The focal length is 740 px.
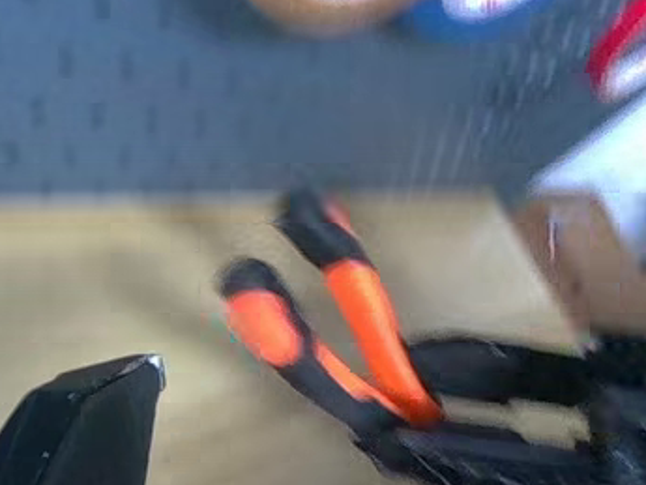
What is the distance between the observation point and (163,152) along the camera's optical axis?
0.34 meters

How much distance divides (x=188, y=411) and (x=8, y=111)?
132 millimetres

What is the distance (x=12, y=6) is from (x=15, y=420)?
205 millimetres

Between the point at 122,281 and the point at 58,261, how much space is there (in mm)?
27

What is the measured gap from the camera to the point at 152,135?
1.089 feet

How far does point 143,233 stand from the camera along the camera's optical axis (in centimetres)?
33.9

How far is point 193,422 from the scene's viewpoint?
0.29m

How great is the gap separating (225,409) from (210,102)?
0.14 meters

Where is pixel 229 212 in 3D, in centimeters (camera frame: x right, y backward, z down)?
(-4.7, -37.9, -1.4)

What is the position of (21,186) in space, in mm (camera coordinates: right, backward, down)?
(-125, -314, -23)

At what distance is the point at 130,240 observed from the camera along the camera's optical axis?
0.33 meters

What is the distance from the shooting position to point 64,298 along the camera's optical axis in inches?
11.55

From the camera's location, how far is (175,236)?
1.145 feet

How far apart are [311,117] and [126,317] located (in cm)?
14.4

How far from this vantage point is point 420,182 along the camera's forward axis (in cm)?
51.5

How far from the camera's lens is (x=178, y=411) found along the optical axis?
0.964 feet

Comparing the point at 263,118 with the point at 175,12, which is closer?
the point at 175,12

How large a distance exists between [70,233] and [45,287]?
31 millimetres

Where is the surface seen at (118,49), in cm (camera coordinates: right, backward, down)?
(-7.6, -28.5, -7.2)
